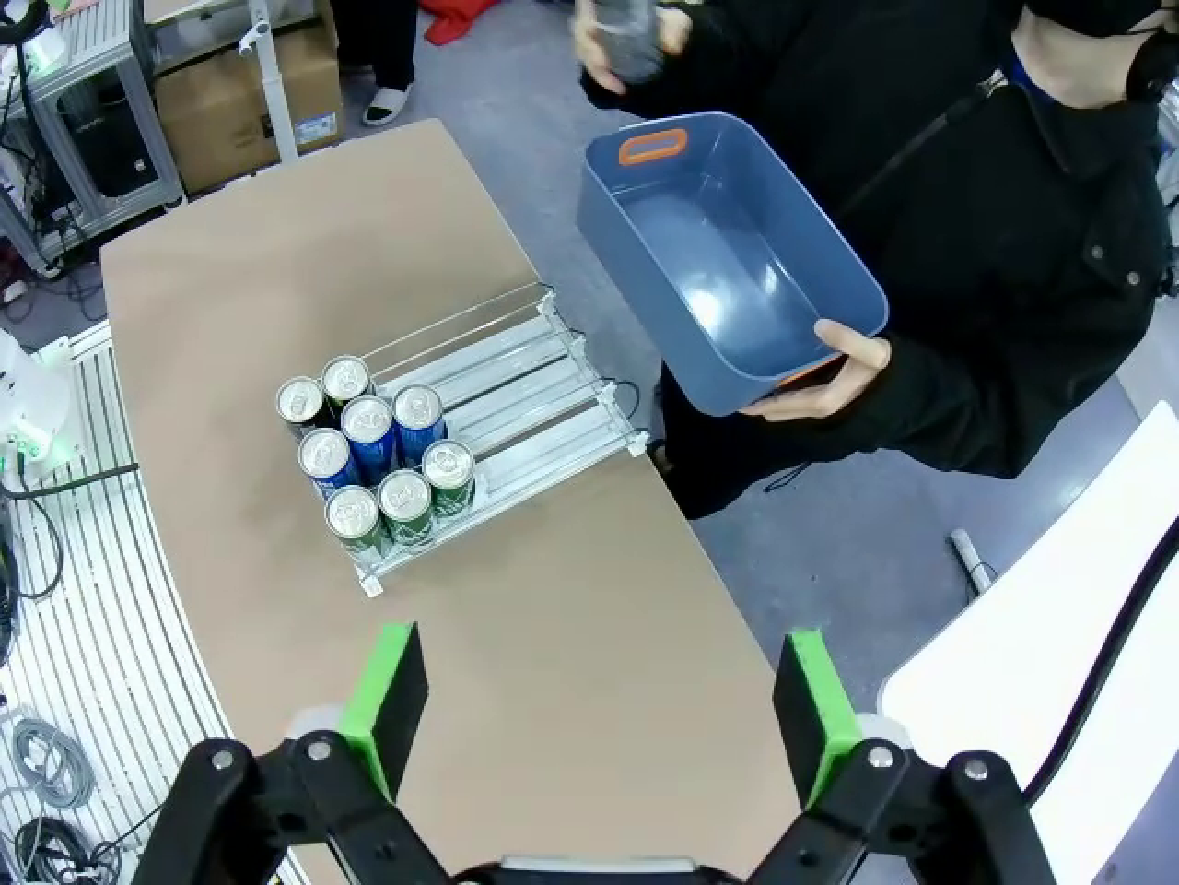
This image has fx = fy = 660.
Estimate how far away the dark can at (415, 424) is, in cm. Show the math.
True size ~ 4.7 cm
Opposite edges: (398, 428), (443, 420)
Size in the image = sqrt((443 - 398)**2 + (428 - 420)**2) = 46 px
Depth = focal length * true size / size in the image = 660 * 4.7 / 46 = 67.4 cm
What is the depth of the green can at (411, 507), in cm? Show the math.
True size ~ 4.8 cm
Opposite edges: (380, 507), (430, 507)
Size in the image = 430 - 380 = 50 px
Depth = focal length * true size / size in the image = 660 * 4.8 / 50 = 63.4 cm
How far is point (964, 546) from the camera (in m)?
1.878
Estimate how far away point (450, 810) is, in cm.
64.3
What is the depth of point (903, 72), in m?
0.520
